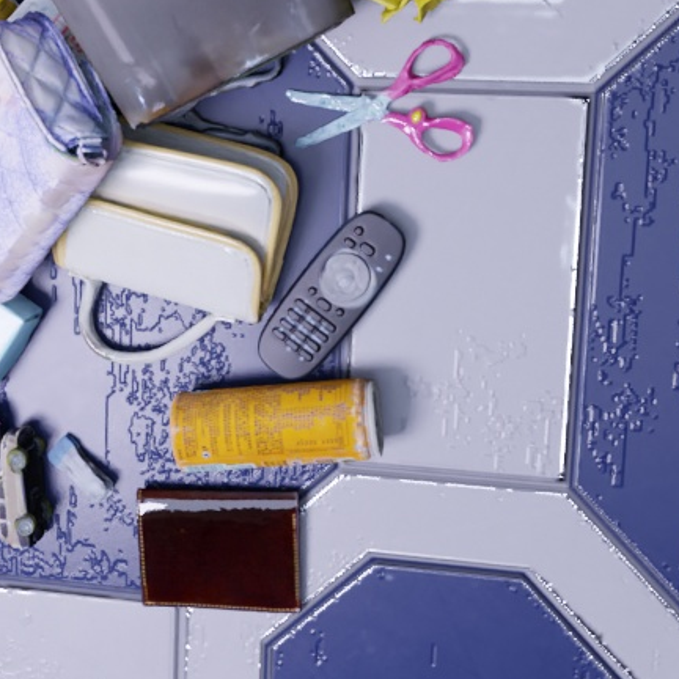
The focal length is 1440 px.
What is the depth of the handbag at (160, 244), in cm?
102.1
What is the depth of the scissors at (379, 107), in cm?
99.5
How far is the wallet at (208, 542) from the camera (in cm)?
106.7
